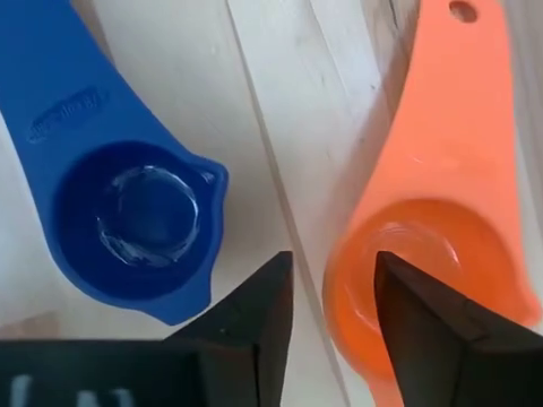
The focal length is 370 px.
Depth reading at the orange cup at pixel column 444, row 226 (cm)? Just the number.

11.6

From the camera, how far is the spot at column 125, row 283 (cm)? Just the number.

11.9

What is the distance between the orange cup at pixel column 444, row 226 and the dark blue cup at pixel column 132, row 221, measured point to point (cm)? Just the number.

10.2

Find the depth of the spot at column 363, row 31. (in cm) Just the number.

12.5

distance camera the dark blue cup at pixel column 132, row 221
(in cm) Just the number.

12.7

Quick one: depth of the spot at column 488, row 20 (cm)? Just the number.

11.2

